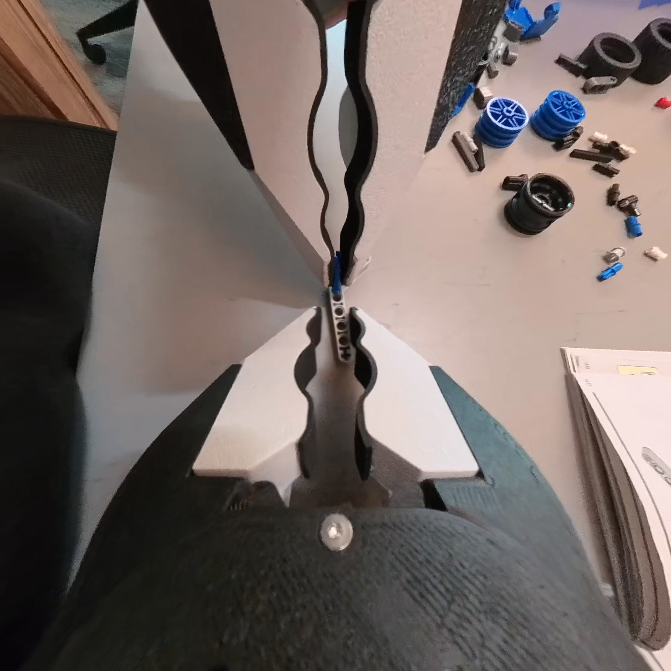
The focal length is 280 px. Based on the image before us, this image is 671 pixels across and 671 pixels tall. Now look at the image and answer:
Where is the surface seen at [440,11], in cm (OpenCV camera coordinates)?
(2.7, -8.3, 7.2)

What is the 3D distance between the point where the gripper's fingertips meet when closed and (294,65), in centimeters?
9.7

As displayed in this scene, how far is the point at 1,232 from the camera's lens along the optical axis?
115mm

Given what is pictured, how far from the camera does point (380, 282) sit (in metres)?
0.166

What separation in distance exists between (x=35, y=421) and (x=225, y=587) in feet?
0.402

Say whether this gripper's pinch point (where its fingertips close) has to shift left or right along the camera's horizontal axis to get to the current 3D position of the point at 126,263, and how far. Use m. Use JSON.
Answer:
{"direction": "left", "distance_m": 0.113}

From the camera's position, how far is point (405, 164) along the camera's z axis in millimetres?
98

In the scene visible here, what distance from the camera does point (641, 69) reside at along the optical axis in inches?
9.34

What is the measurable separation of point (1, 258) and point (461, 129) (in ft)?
0.891

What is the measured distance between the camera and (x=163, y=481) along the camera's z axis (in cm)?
6.1

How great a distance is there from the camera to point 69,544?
116mm

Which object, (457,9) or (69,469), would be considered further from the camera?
(69,469)

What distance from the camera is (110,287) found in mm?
148

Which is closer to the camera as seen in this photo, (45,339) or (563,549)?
(563,549)

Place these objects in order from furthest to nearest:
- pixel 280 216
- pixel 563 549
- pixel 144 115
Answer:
1. pixel 144 115
2. pixel 280 216
3. pixel 563 549

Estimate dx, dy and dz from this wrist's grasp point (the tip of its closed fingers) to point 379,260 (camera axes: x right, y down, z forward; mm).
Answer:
(26, -31, 17)

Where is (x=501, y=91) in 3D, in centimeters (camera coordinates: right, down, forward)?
(13.1, -19.2, 22.2)

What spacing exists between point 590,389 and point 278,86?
0.643ft

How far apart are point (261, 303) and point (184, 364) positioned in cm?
4.9

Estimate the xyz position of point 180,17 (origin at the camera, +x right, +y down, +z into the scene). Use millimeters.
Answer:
(-36, -73, 65)

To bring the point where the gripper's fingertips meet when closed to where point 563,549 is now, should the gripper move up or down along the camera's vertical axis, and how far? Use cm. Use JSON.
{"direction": "down", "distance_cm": 5.3}

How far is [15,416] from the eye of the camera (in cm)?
10.5

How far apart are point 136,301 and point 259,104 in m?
0.117

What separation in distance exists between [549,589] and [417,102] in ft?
0.385

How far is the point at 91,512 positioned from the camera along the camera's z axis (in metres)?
0.120

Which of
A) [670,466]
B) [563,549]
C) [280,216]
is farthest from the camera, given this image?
[670,466]

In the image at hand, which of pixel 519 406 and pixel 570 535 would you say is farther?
pixel 519 406
